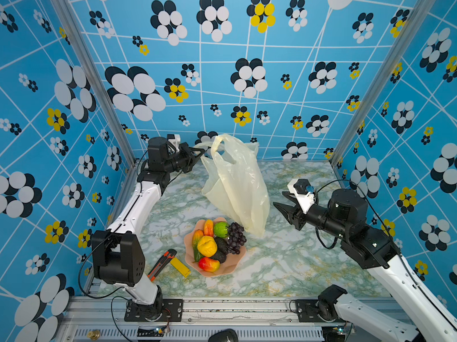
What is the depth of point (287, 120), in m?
1.072
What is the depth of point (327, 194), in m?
1.075
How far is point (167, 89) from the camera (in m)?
0.942
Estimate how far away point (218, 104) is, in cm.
100.1
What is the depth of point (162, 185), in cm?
62.2
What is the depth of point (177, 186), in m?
1.120
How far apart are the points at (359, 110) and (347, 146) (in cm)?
21.0
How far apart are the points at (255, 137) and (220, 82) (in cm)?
35.4
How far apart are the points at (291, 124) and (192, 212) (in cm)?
67.4
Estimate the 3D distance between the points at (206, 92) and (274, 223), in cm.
67.7
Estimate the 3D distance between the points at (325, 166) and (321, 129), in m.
0.223
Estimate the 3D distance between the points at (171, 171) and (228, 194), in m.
0.212
